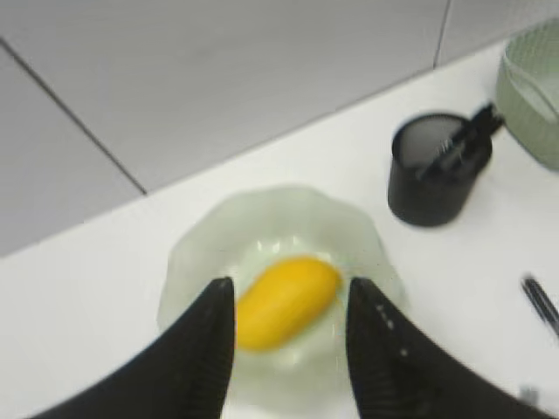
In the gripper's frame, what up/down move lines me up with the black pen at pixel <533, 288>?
down: 14.4 centimeters

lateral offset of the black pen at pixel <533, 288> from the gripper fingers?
right: 22.5 centimeters

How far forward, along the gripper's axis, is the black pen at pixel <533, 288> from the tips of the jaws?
approximately 23.7 centimeters

